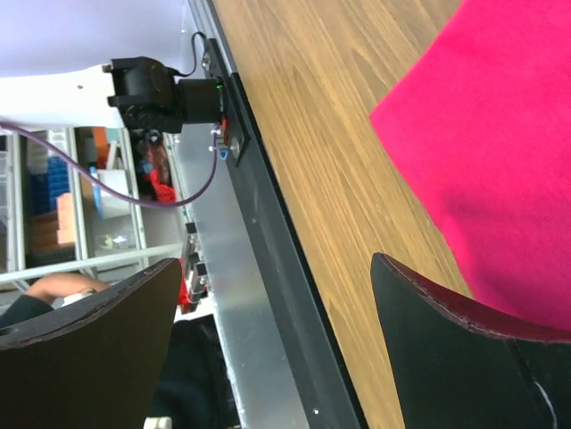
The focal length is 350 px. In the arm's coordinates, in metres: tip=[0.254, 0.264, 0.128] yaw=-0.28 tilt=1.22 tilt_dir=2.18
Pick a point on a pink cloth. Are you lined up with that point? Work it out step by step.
Pink cloth: pixel (473, 129)
Spot straight below the gripper: (452, 230)
Offset right in the picture ≈ 0.024 m
Offset up in the picture ≈ 0.055 m
Picture right, in the arm's axes = (cos(yaw), sin(yaw)) = (cos(-0.28), sin(-0.28)) = (0.961, -0.276)
Picture up, in the arm's axes = (-sin(yaw), cos(yaw)) = (0.276, 0.961)
Move = offset right × picture right + offset up × picture up = 0.024 × (0.961, -0.276) + 0.055 × (0.276, 0.961) = (0.038, 0.046) m
New position = tip + move = (0.254, 0.264) + (0.038, 0.046) = (0.292, 0.310) m
Distance to move = √(0.038² + 0.046²) = 0.060 m
Lined up (within 0.02 m)? 0.060 ≥ 0.02, so no
